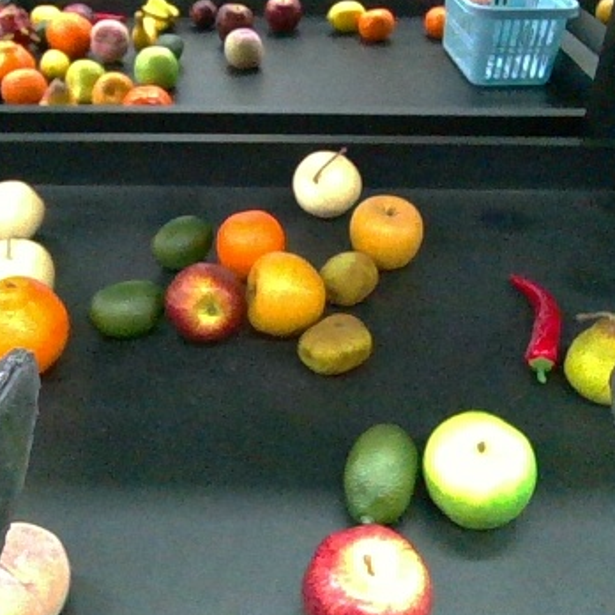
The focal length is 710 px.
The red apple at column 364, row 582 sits 40 cm from the gripper's fingertips.
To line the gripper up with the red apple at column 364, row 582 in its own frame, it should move 6 cm right and 34 cm down.
